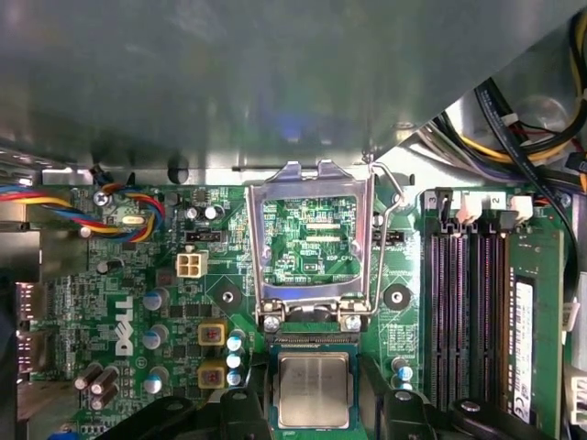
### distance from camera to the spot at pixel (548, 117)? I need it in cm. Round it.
17 centimeters

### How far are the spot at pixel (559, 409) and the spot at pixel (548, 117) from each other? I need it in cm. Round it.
13 centimeters

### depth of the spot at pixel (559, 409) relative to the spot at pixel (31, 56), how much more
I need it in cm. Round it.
7 centimeters

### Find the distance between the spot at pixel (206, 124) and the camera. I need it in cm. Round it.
9 centimeters

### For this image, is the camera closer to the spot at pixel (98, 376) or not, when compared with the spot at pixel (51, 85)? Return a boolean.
False

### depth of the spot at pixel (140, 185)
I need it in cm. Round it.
16 centimeters

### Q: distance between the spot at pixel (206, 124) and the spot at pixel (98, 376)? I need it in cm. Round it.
13 centimeters

